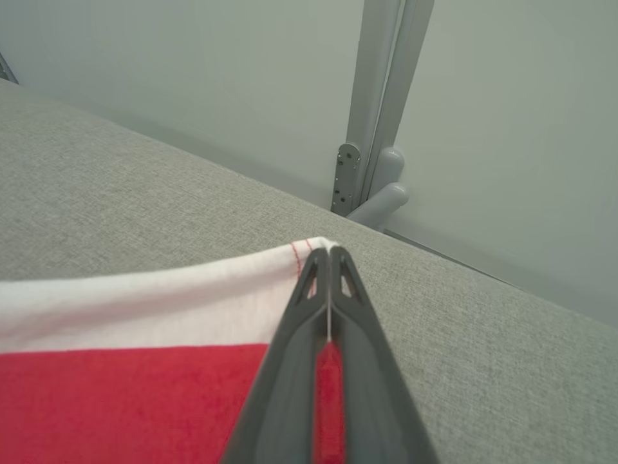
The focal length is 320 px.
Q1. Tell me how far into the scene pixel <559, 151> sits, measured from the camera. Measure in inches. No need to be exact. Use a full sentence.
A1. From where the picture was taken, pixel <559, 151> is about 14 inches away.

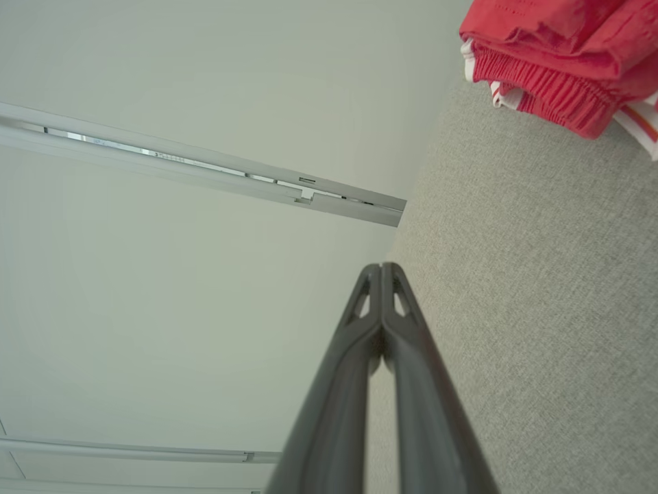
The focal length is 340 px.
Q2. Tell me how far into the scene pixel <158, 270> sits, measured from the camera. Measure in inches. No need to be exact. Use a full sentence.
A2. From where the picture was taken, pixel <158, 270> is about 30 inches away.

